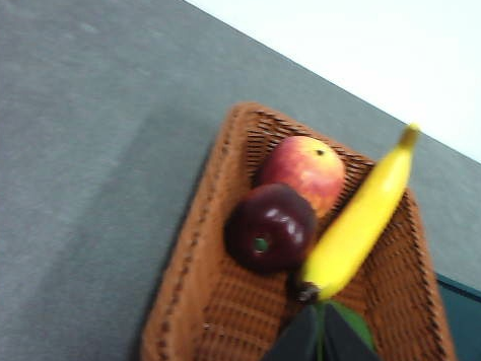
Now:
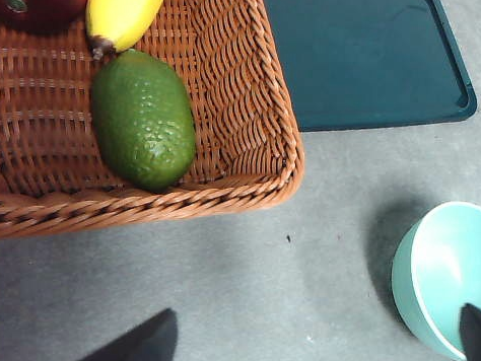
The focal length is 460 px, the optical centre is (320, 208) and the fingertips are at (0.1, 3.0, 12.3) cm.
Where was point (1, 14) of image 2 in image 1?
[240, 251]
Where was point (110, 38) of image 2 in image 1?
[319, 285]
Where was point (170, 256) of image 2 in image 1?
out of view
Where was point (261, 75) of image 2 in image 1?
[434, 351]
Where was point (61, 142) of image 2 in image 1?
out of view
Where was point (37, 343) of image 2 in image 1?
out of view
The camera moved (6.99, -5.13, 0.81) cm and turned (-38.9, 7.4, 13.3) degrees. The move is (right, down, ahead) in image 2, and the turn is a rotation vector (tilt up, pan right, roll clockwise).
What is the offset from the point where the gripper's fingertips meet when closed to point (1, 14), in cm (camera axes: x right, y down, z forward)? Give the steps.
In image 1: (240, 251)
Lens distortion: small
Without the rotation = (240, 251) rotated by (38.9, -7.4, -13.3) degrees = (127, -66)
Shift in x = 127 - 1 = 126 px
Pixels from centre = 127 - 320 = -193 px
Depth = (focal length * move right - pixels from centre * move ahead) / shift = (460 * 6.99 - (-193) * 0.81) / 126 = (3215.4 - (-156.33)) / 126 = 3371.73 / 126 = 26.8 cm
Right of the camera = (x - centre x) * depth / focal length = (1 - 320) * 26.8 / 460 = -18.6 cm
Down from the camera = (y - centre y) * depth / focal length = (14 - 208) * 26.8 / 460 = -11.3 cm
Offset = (right, down, depth) - fingertips = (-18.6, -11.3, 26.8) - (0.1, 3.0, 12.3) = (-18.7, -14.3, 14.5) cm
Would closing now pinch that exact spot? no
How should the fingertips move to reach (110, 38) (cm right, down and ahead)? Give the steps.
In image 1: (319, 285)
Lens distortion: small
Without the rotation = (319, 285) rotated by (38.9, -7.4, -13.3) degrees = (232, -43)
Shift in x = 232 - 110 = 122 px
Pixels from centre = 232 - 320 = -88 px
Depth = (focal length * move right - pixels from centre * move ahead) / shift = (460 * 6.99 - (-88) * 0.81) / 122 = (3215.4 - (-71.28)) / 122 = 3286.68 / 122 = 26.9 cm
Right of the camera = (x - centre x) * depth / focal length = (110 - 320) * 26.9 / 460 = -12.3 cm
Down from the camera = (y - centre y) * depth / focal length = (38 - 208) * 26.9 / 460 = -9.9 cm
Offset = (right, down, depth) - fingertips = (-12.3, -9.9, 26.9) - (0.1, 3.0, 12.3) = (-12.4, -12.9, 14.6) cm
Would closing now pinch that exact spot? no
